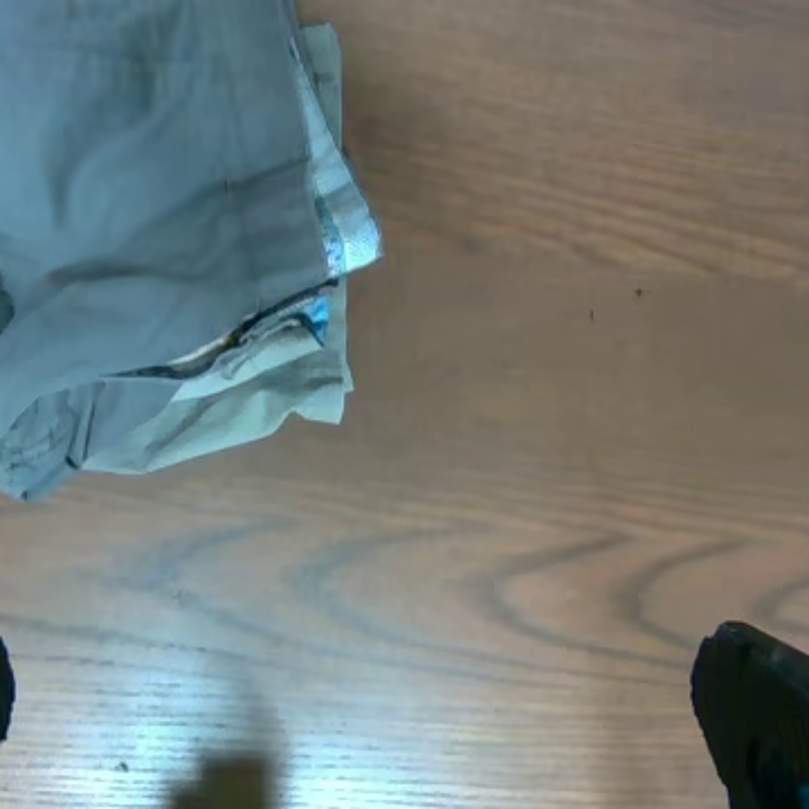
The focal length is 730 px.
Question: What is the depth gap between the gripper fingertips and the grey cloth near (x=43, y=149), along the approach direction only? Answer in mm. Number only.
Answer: 335

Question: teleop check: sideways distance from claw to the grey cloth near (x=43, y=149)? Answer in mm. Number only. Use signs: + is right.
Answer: -166

